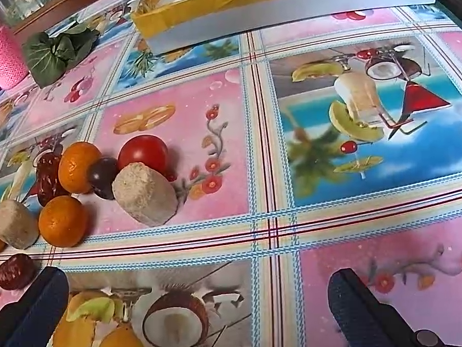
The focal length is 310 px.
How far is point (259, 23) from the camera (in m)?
0.252
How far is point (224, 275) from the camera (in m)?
0.141
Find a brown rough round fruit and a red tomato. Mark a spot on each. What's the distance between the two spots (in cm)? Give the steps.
Brown rough round fruit: pixel (16, 271), depth ≈ 17.7 cm
Red tomato: pixel (146, 149), depth ≈ 17.8 cm
Gap in the image plane ≈ 12.0 cm
Depth gap = 17.8 − 17.7 = 0.1 cm
Total distance = √(gap in the image plane² + depth gap²) = √(12.0² + 0.1²) = 12.0 cm
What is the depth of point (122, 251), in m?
0.172
